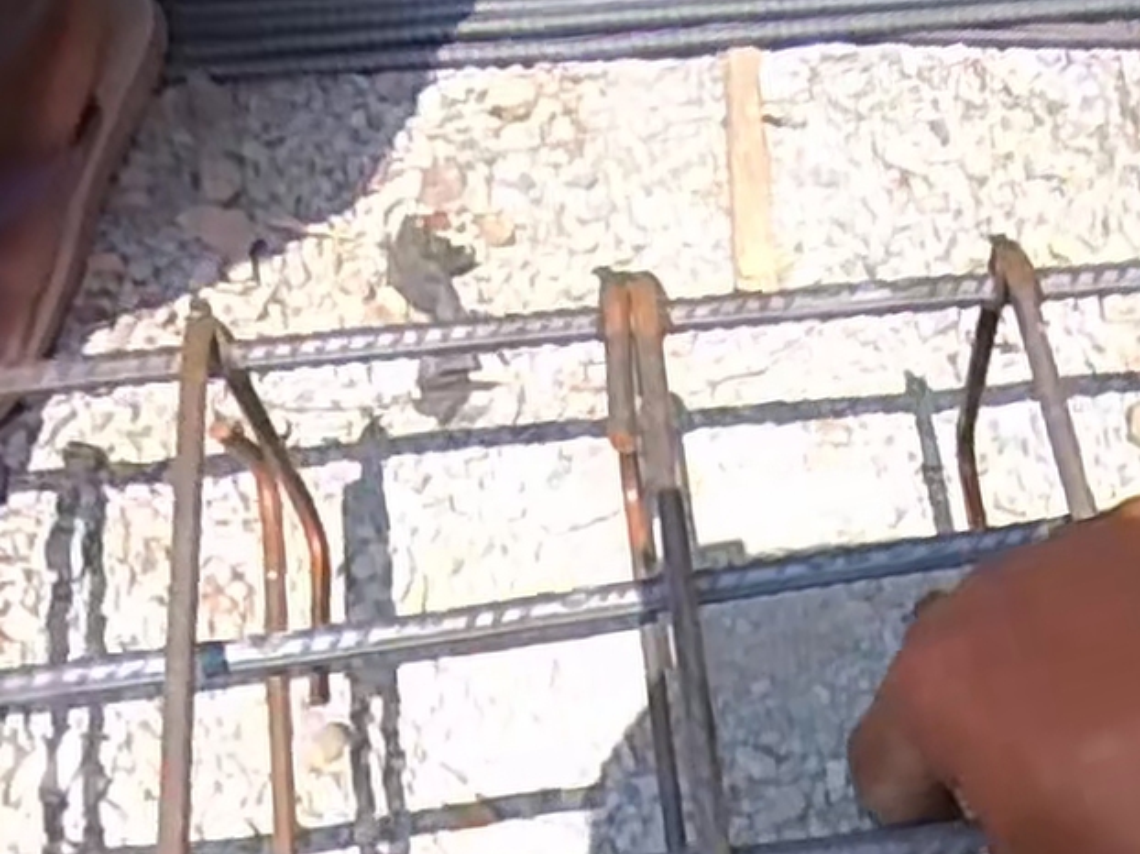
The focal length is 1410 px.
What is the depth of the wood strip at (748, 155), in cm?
64.2
